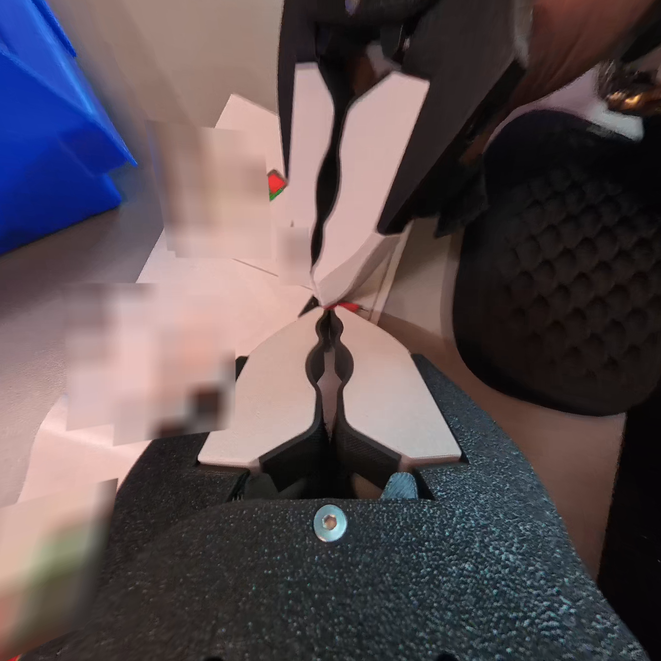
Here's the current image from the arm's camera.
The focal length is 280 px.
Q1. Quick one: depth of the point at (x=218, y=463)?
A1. 6.4 cm or so.

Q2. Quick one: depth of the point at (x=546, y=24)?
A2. 8.0 cm or so.

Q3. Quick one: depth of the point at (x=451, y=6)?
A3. 6.4 cm or so.

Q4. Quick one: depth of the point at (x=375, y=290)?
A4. 16.0 cm or so.

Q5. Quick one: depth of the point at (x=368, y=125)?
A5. 8.7 cm or so.

